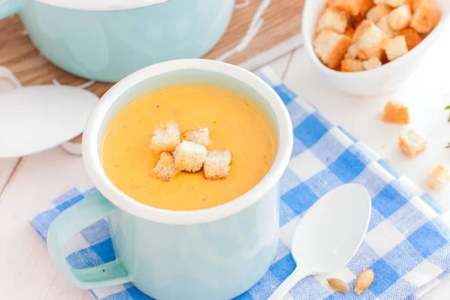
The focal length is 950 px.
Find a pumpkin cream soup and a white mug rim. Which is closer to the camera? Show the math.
Pumpkin cream soup: at (189, 118), depth ≈ 44.0 cm
White mug rim: at (198, 214), depth ≈ 39.1 cm
Compare the depths: 39.1 < 44.0
Answer: white mug rim
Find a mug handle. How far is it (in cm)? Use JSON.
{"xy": [67, 234], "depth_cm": 40.6}
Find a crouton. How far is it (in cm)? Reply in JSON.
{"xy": [331, 47], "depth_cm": 52.0}
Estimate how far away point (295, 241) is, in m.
0.463
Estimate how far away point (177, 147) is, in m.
0.414
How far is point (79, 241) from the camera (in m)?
0.471
